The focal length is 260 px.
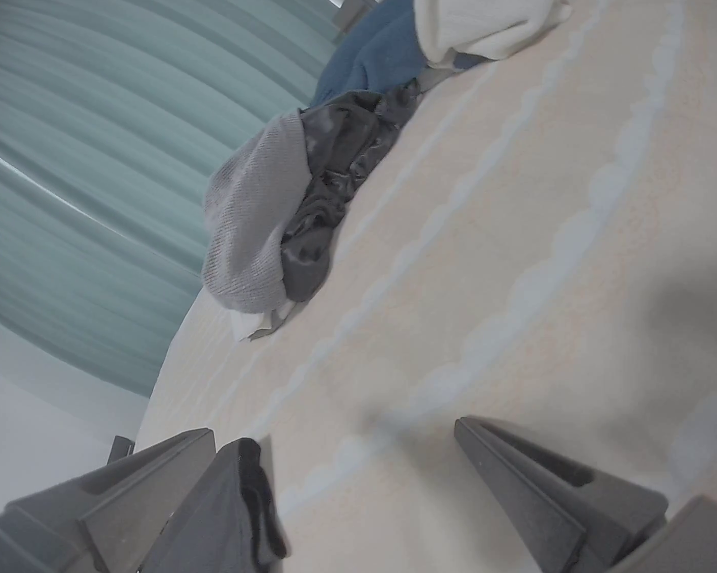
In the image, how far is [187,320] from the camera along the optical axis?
3.641ft

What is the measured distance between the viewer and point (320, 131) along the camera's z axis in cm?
23.7

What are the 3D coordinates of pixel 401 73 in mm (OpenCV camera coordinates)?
(52, -228, 239)

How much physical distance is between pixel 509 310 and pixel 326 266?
0.159 metres

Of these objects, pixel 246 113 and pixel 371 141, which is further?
pixel 246 113

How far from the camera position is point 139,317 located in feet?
5.011

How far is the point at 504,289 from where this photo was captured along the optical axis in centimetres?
10.5

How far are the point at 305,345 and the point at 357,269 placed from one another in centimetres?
7.0

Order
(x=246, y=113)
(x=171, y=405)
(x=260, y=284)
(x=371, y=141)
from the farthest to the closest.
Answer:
(x=246, y=113), (x=171, y=405), (x=371, y=141), (x=260, y=284)

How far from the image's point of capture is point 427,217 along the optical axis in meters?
0.166

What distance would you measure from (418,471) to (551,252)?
102 mm

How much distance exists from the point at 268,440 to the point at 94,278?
2042 mm

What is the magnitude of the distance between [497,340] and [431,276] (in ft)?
0.171

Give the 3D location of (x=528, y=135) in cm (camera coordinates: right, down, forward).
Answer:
(10.1, -8.8, 13.0)

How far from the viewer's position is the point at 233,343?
338 millimetres

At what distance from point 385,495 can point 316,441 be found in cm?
5.7

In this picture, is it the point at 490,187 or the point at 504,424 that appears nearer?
the point at 504,424

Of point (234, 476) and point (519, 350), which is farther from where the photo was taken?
point (234, 476)

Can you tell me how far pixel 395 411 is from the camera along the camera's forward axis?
0.371 feet

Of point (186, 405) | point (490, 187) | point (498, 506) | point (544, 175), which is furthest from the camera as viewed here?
point (186, 405)

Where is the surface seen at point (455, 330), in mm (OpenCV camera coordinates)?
(43, 19, 113)

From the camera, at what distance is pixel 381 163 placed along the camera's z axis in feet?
0.869

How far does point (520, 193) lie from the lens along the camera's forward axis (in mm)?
119
